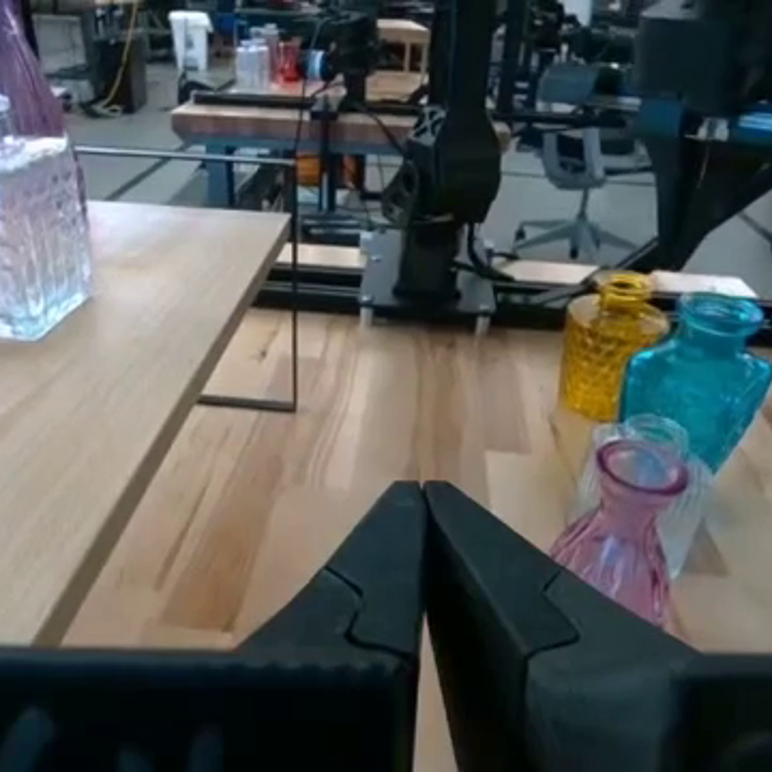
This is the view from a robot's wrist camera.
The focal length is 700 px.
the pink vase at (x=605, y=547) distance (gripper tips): 8.7 inches
